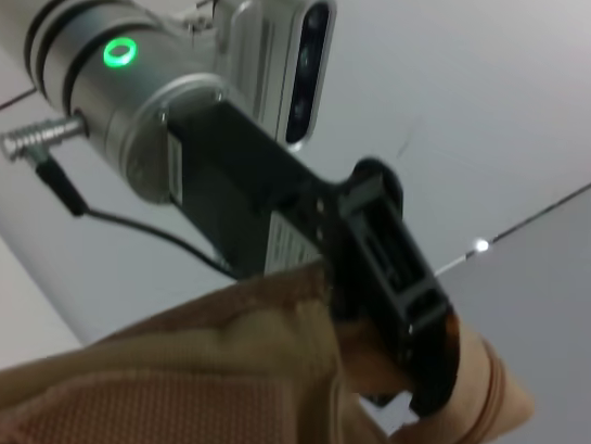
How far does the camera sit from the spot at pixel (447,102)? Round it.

0.80 metres.

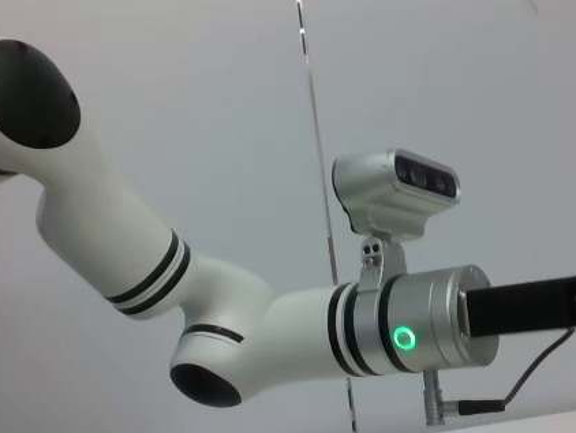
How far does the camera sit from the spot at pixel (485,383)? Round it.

0.90 metres.

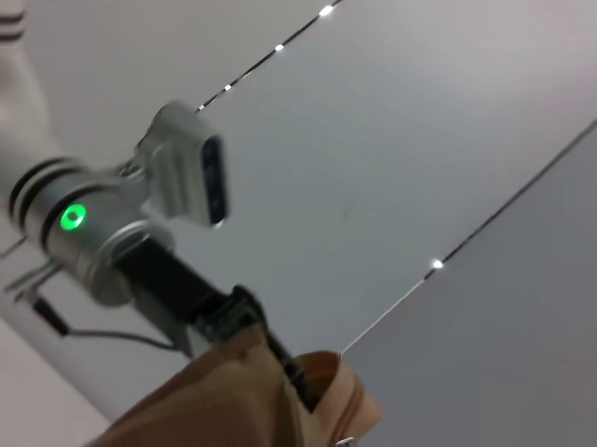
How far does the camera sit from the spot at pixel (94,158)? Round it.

0.73 metres.

